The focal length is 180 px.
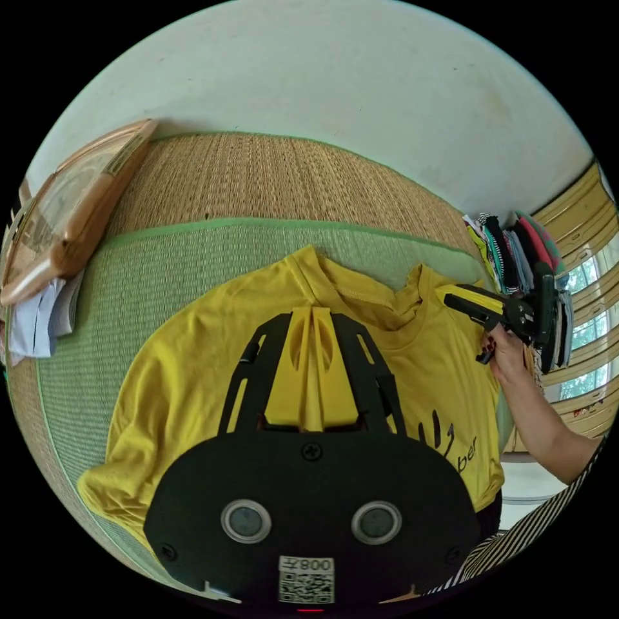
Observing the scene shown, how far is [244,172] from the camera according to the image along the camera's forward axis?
0.193 metres

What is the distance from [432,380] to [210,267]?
0.954 feet

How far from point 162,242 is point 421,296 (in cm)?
32.1

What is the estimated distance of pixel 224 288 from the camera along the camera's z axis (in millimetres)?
146

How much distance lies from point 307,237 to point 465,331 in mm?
315

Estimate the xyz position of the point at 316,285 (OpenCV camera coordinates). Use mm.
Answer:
(6, -28, 175)

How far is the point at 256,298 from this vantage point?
153mm

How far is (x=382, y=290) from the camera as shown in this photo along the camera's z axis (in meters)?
0.204

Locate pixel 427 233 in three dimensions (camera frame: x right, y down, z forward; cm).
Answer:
(24.2, -16.9, 31.0)

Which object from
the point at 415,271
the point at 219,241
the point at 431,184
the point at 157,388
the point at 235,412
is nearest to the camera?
the point at 235,412

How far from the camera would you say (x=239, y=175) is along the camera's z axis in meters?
0.189

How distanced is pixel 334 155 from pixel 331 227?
0.223 meters

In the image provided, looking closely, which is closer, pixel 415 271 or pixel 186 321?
pixel 186 321

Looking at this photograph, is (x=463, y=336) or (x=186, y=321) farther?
(x=463, y=336)

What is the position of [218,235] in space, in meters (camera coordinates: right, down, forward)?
(-0.092, -0.079, 0.159)

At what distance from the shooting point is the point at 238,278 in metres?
0.153

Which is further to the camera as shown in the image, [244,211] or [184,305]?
[244,211]

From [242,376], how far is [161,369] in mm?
97

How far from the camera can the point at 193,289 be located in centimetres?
13.8

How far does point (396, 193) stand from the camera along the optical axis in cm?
31.3

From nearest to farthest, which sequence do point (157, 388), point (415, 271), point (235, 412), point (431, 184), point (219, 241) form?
1. point (235, 412)
2. point (157, 388)
3. point (219, 241)
4. point (415, 271)
5. point (431, 184)

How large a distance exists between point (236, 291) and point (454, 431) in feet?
1.165

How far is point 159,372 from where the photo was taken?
0.111 metres
